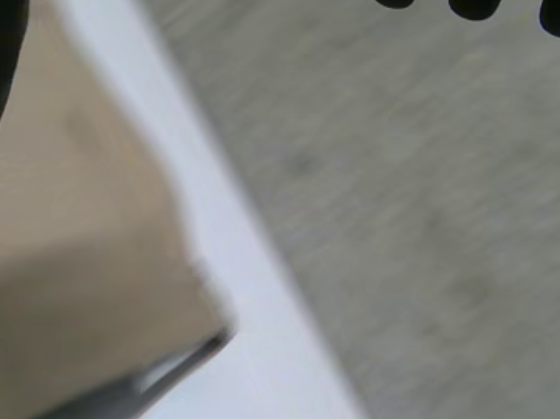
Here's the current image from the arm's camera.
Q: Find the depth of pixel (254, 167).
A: 24.8 inches.
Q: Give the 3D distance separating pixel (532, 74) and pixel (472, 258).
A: 6.7 inches.
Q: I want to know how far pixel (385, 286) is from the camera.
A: 23.2 inches.
